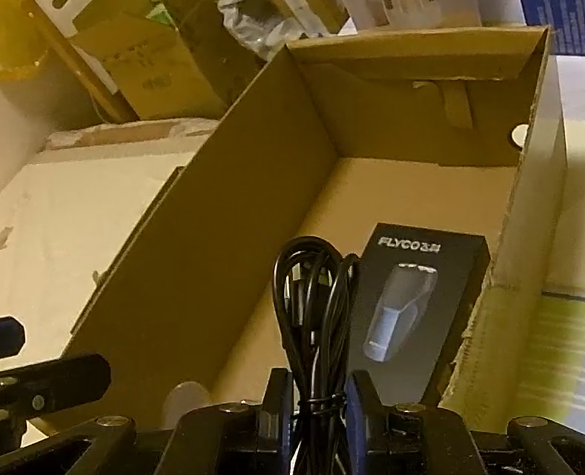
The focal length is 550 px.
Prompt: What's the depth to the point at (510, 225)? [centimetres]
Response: 22.6

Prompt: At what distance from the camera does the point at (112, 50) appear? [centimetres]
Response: 116.3

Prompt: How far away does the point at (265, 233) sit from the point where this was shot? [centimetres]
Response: 42.5

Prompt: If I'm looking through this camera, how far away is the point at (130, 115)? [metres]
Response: 1.378

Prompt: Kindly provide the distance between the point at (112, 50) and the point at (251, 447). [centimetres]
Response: 123.4

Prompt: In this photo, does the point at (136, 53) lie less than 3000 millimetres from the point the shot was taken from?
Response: yes

